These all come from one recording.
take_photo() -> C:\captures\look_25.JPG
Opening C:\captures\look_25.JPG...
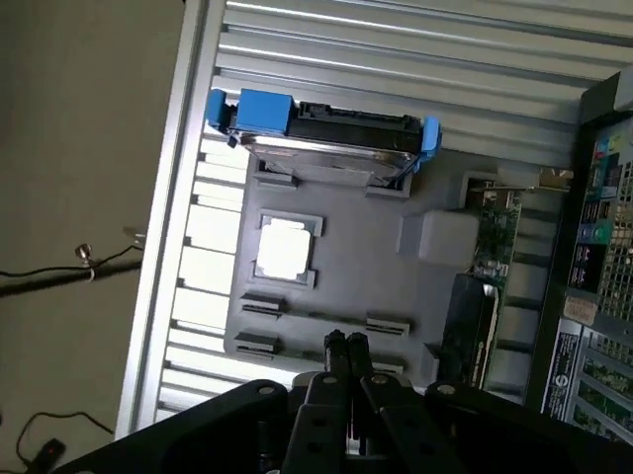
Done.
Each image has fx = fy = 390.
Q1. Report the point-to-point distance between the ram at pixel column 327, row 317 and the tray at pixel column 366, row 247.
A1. 7.0 centimeters

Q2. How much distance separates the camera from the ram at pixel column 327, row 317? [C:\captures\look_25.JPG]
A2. 33.7 centimeters

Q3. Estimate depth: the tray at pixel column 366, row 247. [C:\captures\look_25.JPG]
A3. 33.8 centimeters

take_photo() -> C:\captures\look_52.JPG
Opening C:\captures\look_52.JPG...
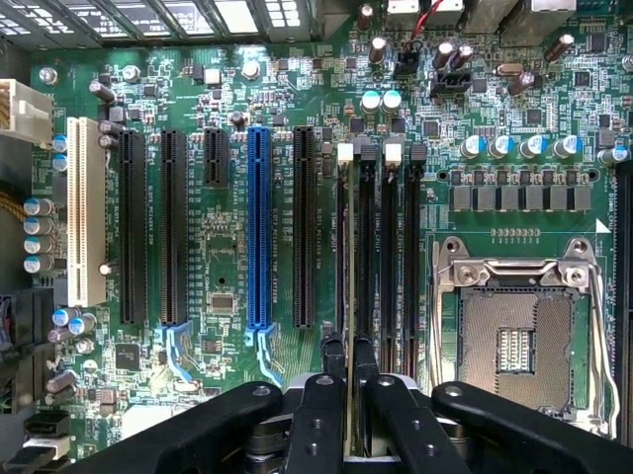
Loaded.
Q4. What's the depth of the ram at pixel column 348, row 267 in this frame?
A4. 17.7 centimeters

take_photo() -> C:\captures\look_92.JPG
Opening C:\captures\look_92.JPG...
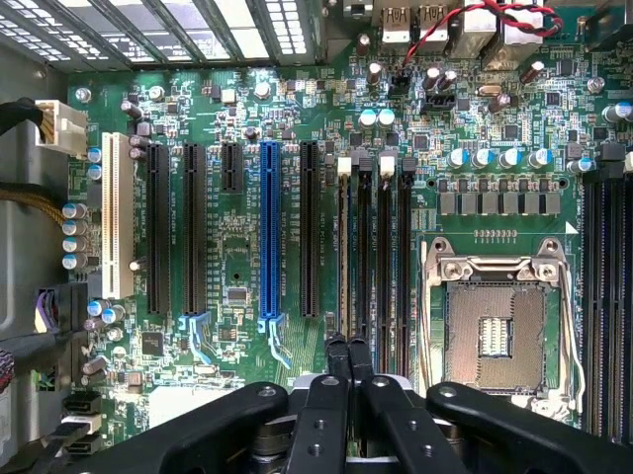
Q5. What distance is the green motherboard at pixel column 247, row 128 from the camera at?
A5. 20.6 centimeters

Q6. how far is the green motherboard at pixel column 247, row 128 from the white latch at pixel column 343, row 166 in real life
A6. 5.8 centimeters

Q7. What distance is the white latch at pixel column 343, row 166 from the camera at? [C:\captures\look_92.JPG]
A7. 18.6 centimeters

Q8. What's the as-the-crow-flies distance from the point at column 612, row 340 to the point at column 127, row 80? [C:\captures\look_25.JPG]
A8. 140.2 centimeters

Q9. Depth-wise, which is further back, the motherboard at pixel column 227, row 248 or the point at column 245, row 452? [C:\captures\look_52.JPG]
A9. The motherboard at pixel column 227, row 248

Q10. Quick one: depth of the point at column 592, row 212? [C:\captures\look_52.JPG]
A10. 17.3 centimeters

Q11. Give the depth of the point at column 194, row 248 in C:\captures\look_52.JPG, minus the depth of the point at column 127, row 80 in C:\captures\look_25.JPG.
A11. -106.0 centimeters

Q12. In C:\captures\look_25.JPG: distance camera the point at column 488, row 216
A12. 28.5 centimeters

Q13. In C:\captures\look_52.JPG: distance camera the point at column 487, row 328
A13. 17.5 centimeters

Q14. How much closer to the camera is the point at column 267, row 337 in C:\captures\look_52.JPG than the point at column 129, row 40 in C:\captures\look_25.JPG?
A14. 107.3 centimeters

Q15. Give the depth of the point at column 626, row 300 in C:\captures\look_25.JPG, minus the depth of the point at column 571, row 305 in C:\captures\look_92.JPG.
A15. 5.7 centimeters

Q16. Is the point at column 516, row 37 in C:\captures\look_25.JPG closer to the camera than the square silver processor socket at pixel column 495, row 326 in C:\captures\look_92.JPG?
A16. No

